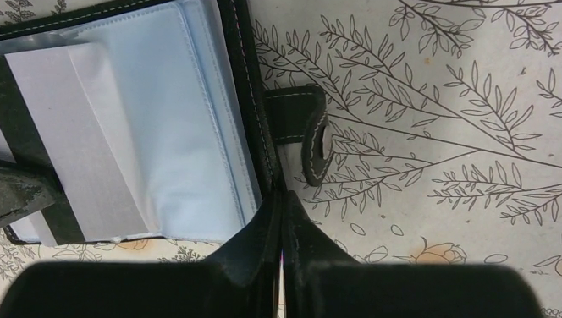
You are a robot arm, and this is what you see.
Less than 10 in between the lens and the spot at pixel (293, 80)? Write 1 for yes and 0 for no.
1
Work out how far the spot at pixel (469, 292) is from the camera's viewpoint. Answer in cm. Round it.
3 cm
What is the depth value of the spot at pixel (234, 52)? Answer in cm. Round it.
13 cm
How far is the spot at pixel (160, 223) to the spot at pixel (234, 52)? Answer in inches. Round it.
3 in
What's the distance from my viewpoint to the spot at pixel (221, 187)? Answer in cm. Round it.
14 cm
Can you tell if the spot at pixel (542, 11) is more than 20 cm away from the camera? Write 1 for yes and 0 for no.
0
